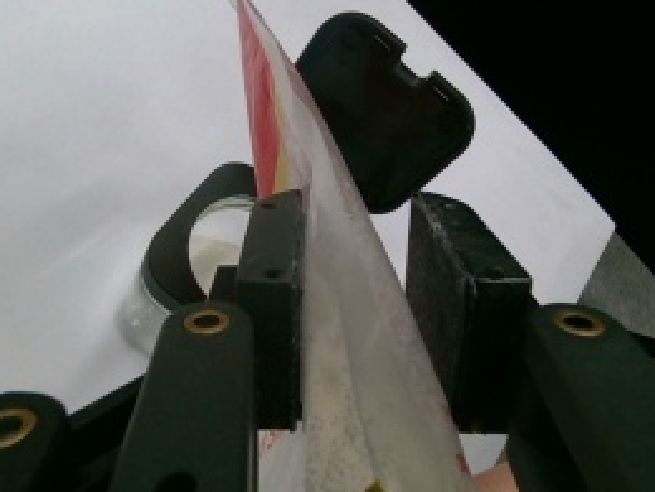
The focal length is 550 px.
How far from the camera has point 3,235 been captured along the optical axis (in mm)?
260

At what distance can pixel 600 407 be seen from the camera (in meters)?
0.06

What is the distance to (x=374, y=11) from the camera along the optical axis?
0.46 m

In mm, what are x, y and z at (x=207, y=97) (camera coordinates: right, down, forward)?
(-78, -97, 349)

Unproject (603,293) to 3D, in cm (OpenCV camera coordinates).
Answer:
(70.5, 12.2, 143.6)

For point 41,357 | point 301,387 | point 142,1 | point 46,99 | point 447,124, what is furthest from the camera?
point 142,1

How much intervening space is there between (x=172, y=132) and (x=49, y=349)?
0.475 feet

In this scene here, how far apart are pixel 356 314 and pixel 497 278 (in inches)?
0.87

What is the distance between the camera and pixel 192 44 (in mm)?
360

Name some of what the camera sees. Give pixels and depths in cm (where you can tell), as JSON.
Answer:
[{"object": "pouch", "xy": [298, 142]}, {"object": "jar", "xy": [202, 251], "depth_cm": 21.8}]

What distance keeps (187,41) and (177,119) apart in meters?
0.07

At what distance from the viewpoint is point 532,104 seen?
1.04m

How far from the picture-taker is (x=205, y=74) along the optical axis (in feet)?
1.17

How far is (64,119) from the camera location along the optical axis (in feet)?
0.98

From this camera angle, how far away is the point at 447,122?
0.20m

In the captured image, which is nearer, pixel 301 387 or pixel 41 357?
pixel 301 387

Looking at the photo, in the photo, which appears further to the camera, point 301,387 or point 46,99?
point 46,99

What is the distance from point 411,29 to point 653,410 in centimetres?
46.4
